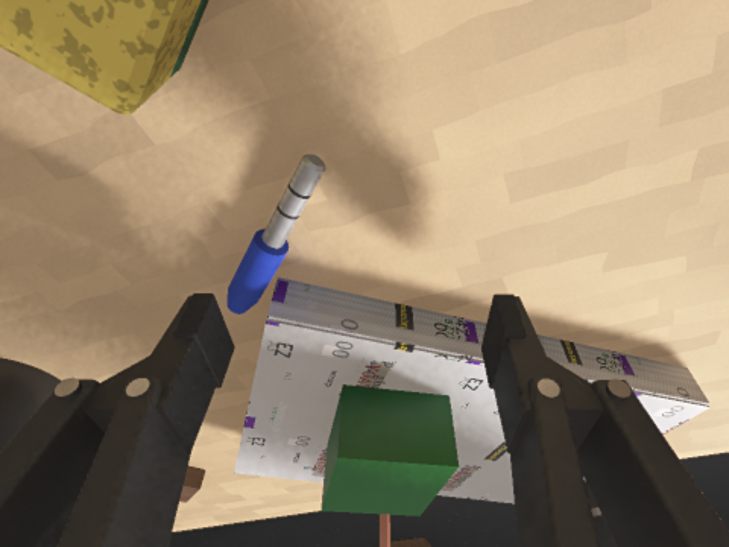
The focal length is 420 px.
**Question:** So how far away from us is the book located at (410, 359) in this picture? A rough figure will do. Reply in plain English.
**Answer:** The book located at (410, 359) is at a depth of 14 cm.

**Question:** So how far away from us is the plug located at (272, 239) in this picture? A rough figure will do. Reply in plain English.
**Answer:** The plug located at (272, 239) is at a depth of 12 cm.

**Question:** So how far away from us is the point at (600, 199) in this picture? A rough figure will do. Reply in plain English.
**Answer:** The point at (600, 199) is at a depth of 11 cm.

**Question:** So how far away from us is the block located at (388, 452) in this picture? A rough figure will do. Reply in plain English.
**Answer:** The block located at (388, 452) is at a depth of 13 cm.

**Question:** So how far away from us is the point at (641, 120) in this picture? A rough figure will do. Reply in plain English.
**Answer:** The point at (641, 120) is at a depth of 10 cm.

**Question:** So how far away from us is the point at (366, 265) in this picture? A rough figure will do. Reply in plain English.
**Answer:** The point at (366, 265) is at a depth of 13 cm.

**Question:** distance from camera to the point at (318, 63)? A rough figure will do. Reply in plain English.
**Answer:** The distance between the lens and the point at (318, 63) is 9 cm.

